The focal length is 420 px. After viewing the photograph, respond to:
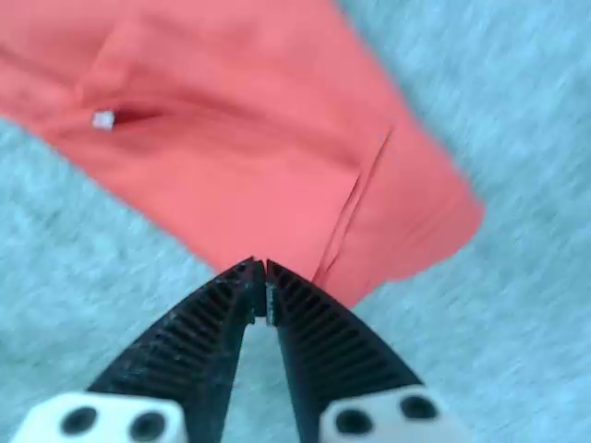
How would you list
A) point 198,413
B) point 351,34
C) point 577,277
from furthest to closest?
point 577,277 → point 351,34 → point 198,413

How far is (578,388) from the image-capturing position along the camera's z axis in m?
0.265

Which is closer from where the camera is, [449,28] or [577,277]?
[449,28]

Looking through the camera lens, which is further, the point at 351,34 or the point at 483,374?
the point at 483,374

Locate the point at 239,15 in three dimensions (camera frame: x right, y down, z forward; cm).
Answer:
(-2.0, -7.9, 16.6)

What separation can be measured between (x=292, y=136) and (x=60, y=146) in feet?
0.338

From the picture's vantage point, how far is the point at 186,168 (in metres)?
0.193

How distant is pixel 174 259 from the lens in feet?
0.703

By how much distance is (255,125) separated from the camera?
7.31 inches

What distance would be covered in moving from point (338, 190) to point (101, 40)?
0.388ft

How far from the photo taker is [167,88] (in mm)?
178

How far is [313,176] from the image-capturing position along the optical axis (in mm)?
196

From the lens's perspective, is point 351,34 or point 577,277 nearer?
point 351,34

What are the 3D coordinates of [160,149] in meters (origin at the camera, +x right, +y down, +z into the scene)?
(-0.059, -0.030, 0.190)

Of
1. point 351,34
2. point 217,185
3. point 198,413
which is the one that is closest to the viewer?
point 198,413

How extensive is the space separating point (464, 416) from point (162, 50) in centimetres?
27.6

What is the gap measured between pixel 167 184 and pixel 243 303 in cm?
10.1

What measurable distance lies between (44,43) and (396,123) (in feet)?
0.489

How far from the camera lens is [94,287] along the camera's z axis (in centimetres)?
21.9

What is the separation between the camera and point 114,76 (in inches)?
6.86

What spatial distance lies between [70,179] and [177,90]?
0.066 meters

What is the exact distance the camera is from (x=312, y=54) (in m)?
0.173

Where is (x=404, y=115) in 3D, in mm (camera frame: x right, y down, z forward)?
(50, -44, 185)
